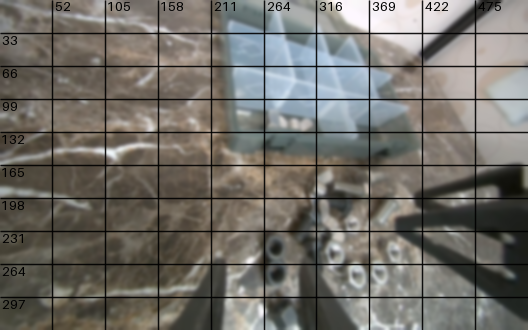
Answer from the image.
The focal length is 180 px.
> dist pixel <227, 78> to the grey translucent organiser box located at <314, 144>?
About 12cm, straight-line.
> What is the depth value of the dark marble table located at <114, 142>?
It's roughly 17cm from the lens.
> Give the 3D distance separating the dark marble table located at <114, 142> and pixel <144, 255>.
I get 10cm.
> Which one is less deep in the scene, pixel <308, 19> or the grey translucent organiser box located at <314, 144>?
The closer one is the grey translucent organiser box located at <314, 144>.
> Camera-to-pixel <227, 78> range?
Somewhere near 19cm.
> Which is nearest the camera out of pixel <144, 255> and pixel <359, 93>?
Going with pixel <144, 255>.
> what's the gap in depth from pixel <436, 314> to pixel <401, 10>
Pixel <401, 10> is farther by 29cm.
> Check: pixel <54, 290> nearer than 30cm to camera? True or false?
True
